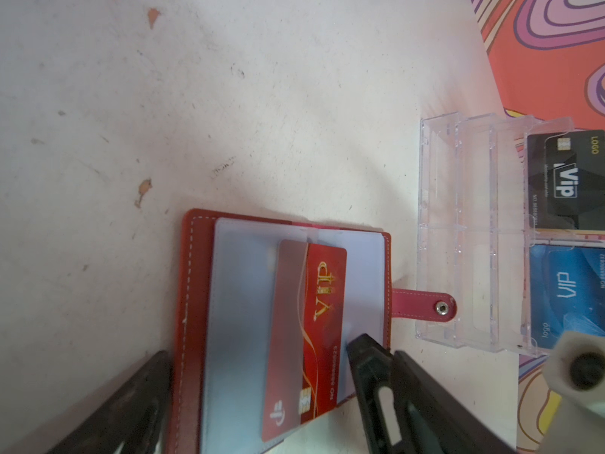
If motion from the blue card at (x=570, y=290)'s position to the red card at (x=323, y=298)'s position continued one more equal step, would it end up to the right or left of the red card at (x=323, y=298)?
Left
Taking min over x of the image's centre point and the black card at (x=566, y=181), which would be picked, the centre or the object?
The centre
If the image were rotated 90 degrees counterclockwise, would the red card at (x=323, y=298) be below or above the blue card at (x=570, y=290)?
Below
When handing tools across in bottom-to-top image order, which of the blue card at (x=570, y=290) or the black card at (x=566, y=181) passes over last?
The black card
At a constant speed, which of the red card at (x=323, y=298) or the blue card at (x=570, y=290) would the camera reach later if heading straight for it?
The blue card
